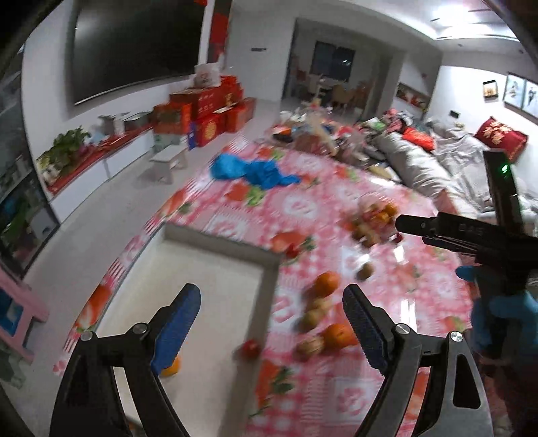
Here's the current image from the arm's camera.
What width must the gripper clear to close on the orange fruit @ [328, 281]? Roughly is fine.

It's about 4 cm across.

Can you tell how far the white tray is from the camera? Roughly is fine.

Somewhere near 18 cm.

